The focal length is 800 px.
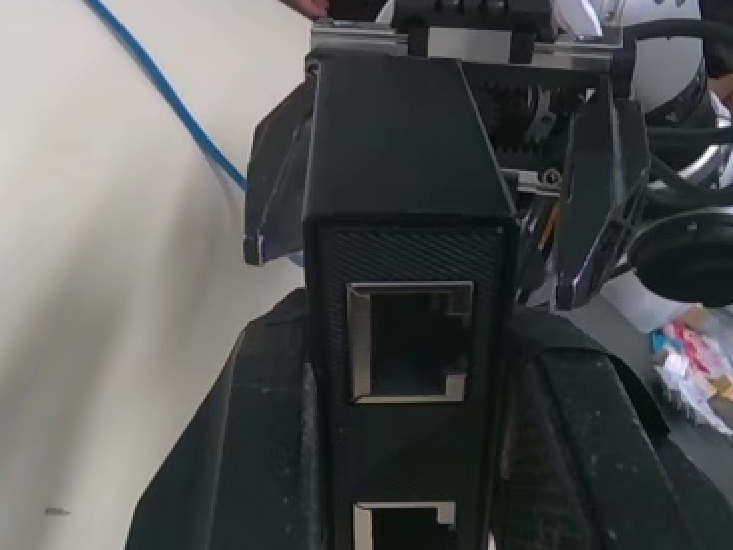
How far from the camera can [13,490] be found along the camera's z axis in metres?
0.201

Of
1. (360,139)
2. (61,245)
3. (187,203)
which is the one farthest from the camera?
(187,203)

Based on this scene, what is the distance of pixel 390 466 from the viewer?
86 mm

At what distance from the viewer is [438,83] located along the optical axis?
0.101 meters

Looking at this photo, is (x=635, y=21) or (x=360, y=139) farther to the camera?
(x=635, y=21)

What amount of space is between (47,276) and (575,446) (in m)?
0.230

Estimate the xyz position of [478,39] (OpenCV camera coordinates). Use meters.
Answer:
(0.024, -0.051, 0.169)

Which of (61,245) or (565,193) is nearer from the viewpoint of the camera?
(565,193)

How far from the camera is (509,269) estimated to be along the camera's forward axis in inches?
3.03

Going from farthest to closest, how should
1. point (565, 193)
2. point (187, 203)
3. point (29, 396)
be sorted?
point (187, 203)
point (29, 396)
point (565, 193)

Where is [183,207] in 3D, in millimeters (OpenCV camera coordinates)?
(-77, -28, 332)

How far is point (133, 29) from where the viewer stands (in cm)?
42.4

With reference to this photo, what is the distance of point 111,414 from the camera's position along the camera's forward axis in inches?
9.27

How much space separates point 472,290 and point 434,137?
1.9 cm

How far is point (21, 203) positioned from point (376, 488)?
0.230 metres

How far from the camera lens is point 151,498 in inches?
2.57

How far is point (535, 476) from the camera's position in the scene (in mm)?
73

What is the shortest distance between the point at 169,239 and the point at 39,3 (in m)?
0.171

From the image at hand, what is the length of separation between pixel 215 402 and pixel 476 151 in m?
0.037

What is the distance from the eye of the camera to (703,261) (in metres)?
0.304

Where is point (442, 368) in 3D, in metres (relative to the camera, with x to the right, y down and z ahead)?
(0.008, 0.010, 0.082)
